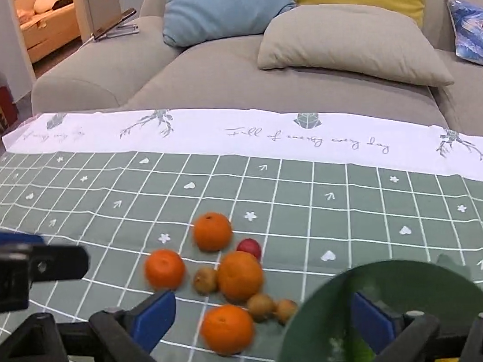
Tell me if the orange seen at 226,328 would slide into a 80 mm opening without touching the sides.
[1] Yes
[2] No
[1] Yes
What distance separates the green checked cloth seen at 402,201 from the small red fruit seen at 248,248?
[1] 221 mm
[2] 429 mm
[1] 221 mm
What's the distance to the green checked cloth seen at 402,201 from the camera position?
[1] 2859 mm
[2] 791 mm
[3] 1504 mm
[4] 416 mm
[4] 416 mm
Of the two, the beige sofa seen at 314,86 and the orange seen at 226,328, which one is farther back?
[1] the beige sofa
[2] the orange
[1] the beige sofa
distance from the beige sofa seen at 314,86 to the orange seen at 226,328?
[1] 548 mm
[2] 1194 mm
[3] 2602 mm
[1] 548 mm
